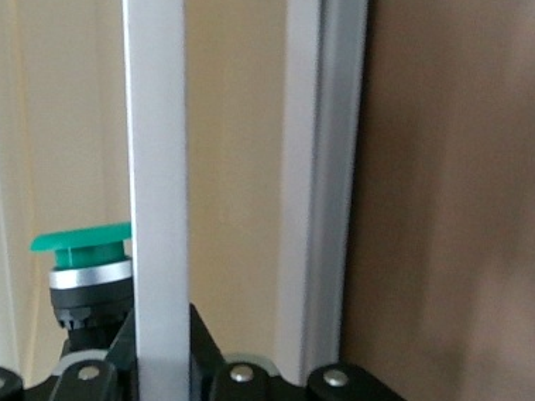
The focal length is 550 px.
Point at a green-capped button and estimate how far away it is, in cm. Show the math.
Position in the image: (86, 247)
Edges: (79, 228), (85, 267)
Span in pixels = √((85 − 79)² + (267 − 228)²) = 39 px
True span ≈ 1.3 cm
Distance = focal length × true span ÷ span in pixels = 550 × 1.3 ÷ 39 = 18.3 cm
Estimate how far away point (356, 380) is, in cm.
11.2
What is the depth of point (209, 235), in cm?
29.5
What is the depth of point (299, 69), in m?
0.21
